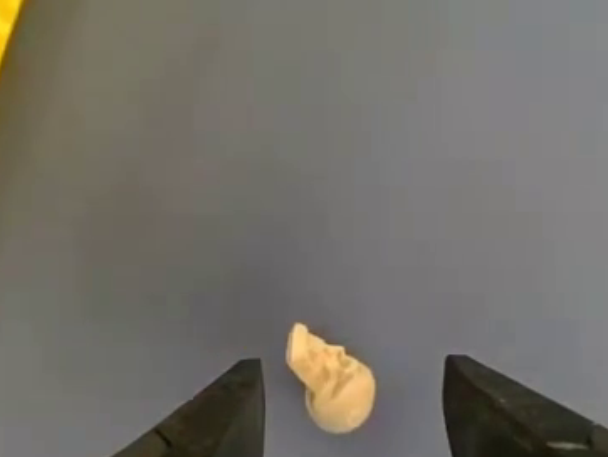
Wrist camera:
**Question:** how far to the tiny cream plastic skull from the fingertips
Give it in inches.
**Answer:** 0.3

